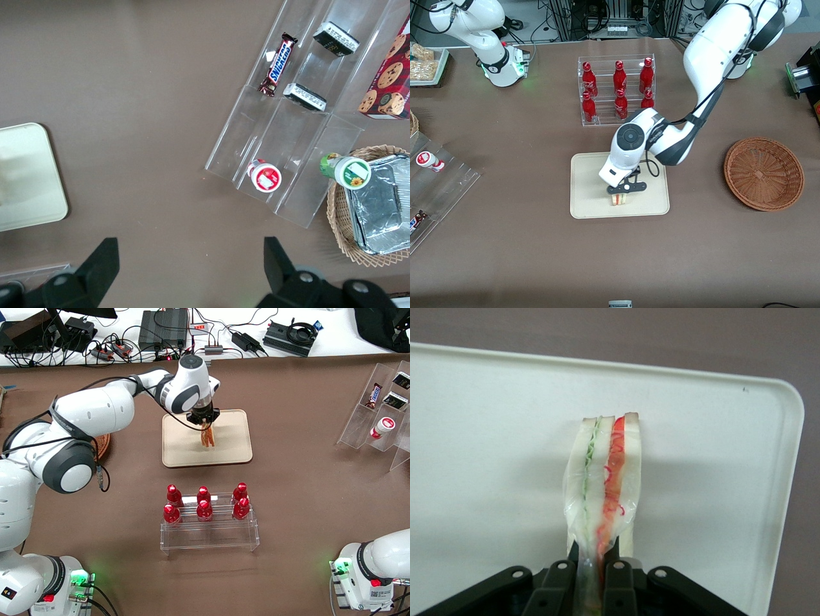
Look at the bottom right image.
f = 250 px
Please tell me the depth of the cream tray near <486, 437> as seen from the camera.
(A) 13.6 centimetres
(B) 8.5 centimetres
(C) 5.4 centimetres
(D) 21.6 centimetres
D
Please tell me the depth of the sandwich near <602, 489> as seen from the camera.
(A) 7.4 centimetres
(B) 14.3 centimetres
B
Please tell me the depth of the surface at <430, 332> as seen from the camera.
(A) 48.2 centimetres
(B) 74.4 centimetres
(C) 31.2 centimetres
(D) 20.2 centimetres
D
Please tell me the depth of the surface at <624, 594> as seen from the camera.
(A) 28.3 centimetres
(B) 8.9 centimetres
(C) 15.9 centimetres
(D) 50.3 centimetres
B
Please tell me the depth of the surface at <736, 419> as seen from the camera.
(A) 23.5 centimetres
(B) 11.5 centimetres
A
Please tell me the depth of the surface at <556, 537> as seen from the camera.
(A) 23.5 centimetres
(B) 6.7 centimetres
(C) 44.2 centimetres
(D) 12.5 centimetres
A
